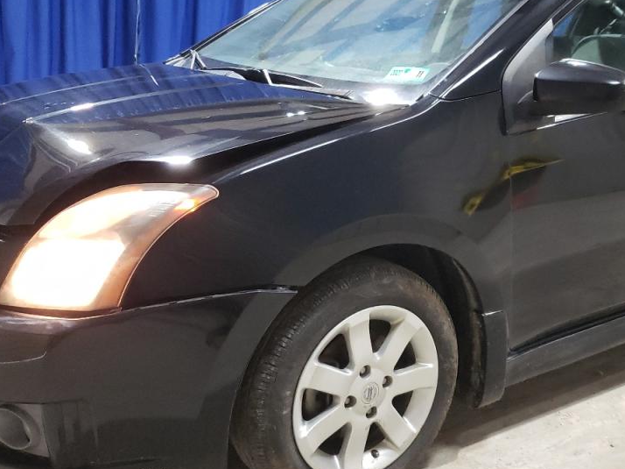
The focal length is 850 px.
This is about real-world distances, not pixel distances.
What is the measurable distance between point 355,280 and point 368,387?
26cm

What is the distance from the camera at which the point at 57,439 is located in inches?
66.5

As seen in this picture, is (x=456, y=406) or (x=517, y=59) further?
(x=456, y=406)

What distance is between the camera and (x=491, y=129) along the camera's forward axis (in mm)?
2022

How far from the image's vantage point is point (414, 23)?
240cm

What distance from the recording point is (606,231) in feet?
7.45

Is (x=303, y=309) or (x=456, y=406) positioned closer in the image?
(x=303, y=309)

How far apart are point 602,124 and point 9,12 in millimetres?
3301

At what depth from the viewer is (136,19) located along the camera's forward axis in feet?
16.3

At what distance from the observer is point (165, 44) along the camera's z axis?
519 cm

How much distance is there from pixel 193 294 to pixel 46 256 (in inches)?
11.3

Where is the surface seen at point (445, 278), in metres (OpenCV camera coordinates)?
(0.34, 0.11, 2.12)

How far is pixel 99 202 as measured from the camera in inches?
67.4

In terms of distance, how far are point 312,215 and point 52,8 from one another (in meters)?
3.38

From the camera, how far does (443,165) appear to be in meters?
1.96

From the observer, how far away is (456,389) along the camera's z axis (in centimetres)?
229

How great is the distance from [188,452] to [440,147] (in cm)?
87

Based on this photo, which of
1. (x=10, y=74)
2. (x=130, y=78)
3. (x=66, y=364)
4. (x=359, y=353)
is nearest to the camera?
(x=66, y=364)

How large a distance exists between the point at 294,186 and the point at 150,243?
317 millimetres

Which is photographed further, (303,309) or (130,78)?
(130,78)

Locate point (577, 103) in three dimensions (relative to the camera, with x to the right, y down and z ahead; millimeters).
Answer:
(642, -316, 1999)

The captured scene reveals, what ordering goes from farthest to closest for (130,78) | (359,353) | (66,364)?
1. (130,78)
2. (359,353)
3. (66,364)

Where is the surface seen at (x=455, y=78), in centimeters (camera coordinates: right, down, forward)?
(35, -38, 201)
